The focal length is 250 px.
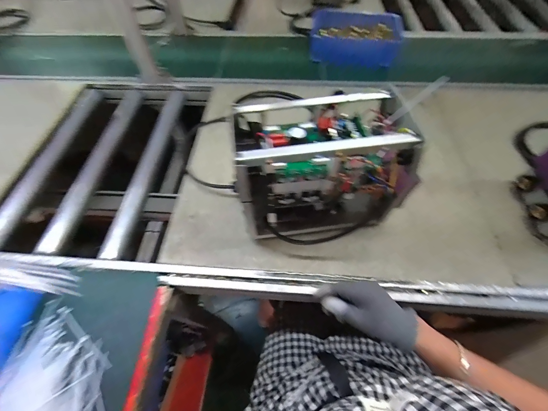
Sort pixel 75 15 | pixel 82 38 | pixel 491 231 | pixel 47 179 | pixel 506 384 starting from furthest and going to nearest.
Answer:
pixel 75 15, pixel 82 38, pixel 47 179, pixel 491 231, pixel 506 384

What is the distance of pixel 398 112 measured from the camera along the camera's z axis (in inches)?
14.73

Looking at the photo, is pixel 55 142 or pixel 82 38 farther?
pixel 82 38

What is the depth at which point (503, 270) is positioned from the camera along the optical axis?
494 mm

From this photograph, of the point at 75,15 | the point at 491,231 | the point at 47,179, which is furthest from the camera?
the point at 75,15

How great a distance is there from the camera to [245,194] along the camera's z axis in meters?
0.38

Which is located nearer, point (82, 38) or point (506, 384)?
point (506, 384)

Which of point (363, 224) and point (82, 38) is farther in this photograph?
point (82, 38)

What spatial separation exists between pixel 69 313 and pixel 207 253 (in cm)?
25.6

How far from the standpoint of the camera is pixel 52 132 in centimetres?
74.5

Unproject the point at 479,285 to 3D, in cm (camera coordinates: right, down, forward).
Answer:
(39.2, 15.2, 46.8)

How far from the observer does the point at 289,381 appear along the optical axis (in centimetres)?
48.9

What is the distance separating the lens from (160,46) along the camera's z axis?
1.01 meters

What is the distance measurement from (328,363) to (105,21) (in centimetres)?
155.1

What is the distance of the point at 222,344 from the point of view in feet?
2.92

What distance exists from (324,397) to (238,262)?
10.58 inches

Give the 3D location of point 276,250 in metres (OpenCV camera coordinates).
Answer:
(0.006, 0.094, 0.510)

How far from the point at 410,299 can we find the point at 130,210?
2.104ft

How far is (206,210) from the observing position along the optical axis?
559mm

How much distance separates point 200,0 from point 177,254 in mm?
1201

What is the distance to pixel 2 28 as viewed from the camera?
1.09m

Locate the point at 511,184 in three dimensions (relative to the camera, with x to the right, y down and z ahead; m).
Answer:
(0.541, -0.047, 0.559)

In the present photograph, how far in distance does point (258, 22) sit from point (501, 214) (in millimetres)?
1094
